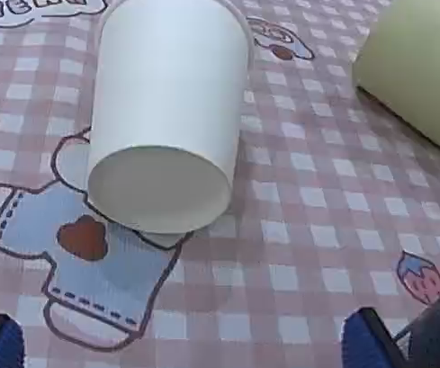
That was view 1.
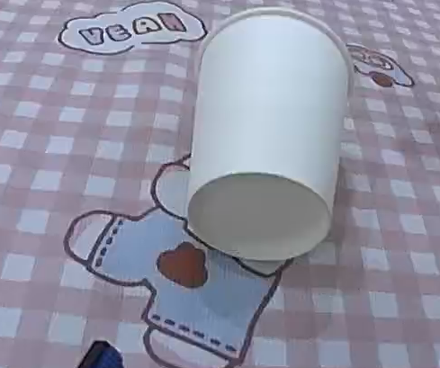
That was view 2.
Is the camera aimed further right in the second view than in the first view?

no

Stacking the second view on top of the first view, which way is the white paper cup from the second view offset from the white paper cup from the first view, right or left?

right

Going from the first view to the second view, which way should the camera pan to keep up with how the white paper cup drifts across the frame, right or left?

right

